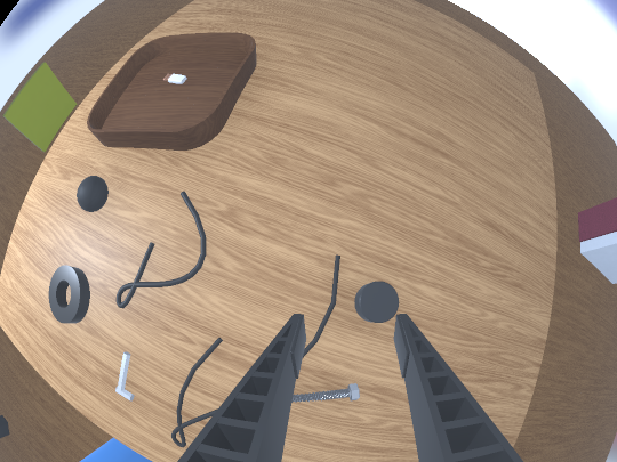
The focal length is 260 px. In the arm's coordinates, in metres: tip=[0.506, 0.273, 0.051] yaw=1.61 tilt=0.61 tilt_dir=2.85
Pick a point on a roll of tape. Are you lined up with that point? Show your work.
Roll of tape: at (78, 294)
Going straight down, the gripper lands at: (324, 319)
Error right in the image ≈ -0.280 m
Error up in the image ≈ 0.007 m
Image right, in the arm's axes = (cos(yaw), sin(yaw)) = (cos(1.61), sin(1.61)) = (-0.039, 0.999)
Image up, in the arm's axes = (-sin(yaw), cos(yaw)) = (-0.999, -0.039)
Move = error right × image right + error up × image up = -0.280 × (-0.039, 0.999) + 0.007 × (-0.999, -0.039) = (0.004, -0.280) m
Target = tip + move = (0.506, 0.273) + (0.004, -0.280) = (0.510, -0.007) m
Distance to move = √(0.004² + (-0.280)²) = 0.280 m
Lined up (within 0.02 m)? 0.280 ≥ 0.02, so no
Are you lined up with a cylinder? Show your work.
Cylinder: at (376, 301)
Going straight down, the gripper lands at: (324, 319)
Error right in the image ≈ 0.047 m
Error up in the image ≈ 0.017 m
Image right, in the arm's axes = (cos(yaw), sin(yaw)) = (cos(1.61), sin(1.61)) = (-0.039, 0.999)
Image up, in the arm's axes = (-sin(yaw), cos(yaw)) = (-0.999, -0.039)
Move = error right × image right + error up × image up = 0.047 × (-0.039, 0.999) + 0.017 × (-0.999, -0.039) = (-0.019, 0.046) m
Target = tip + move = (0.506, 0.273) + (-0.019, 0.046) = (0.487, 0.319) m
Distance to move = √((-0.019)² + 0.046²) = 0.050 m
Lined up (within 0.02 m)? 0.050 ≥ 0.02, so no
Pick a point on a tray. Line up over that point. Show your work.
Tray: at (174, 102)
Going straight down, the gripper lands at: (324, 319)
Error right in the image ≈ -0.214 m
Error up in the image ≈ 0.266 m
Image right, in the arm's axes = (cos(yaw), sin(yaw)) = (cos(1.61), sin(1.61)) = (-0.039, 0.999)
Image up, in the arm's axes = (-sin(yaw), cos(yaw)) = (-0.999, -0.039)
Move = error right × image right + error up × image up = -0.214 × (-0.039, 0.999) + 0.266 × (-0.999, -0.039) = (-0.257, -0.224) m
Target = tip + move = (0.506, 0.273) + (-0.257, -0.224) = (0.249, 0.049) m
Distance to move = √((-0.257)² + (-0.224)²) = 0.341 m
Lined up before the move (within 0.02 m)? 0.341 ≥ 0.02, so no
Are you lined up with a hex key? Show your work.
Hex key: at (123, 377)
Going straight down, the gripper lands at: (324, 319)
Error right in the image ≈ -0.218 m
Error up in the image ≈ -0.075 m
Image right, in the arm's axes = (cos(yaw), sin(yaw)) = (cos(1.61), sin(1.61)) = (-0.039, 0.999)
Image up, in the arm's axes = (-sin(yaw), cos(yaw)) = (-0.999, -0.039)
Move = error right × image right + error up × image up = -0.218 × (-0.039, 0.999) + (-0.075) × (-0.999, -0.039) = (0.083, -0.215) m
Target = tip + move = (0.506, 0.273) + (0.083, -0.215) = (0.589, 0.058) m
Distance to move = √(0.083² + (-0.215)²) = 0.230 m
Lined up (within 0.02 m)? 0.230 ≥ 0.02, so no
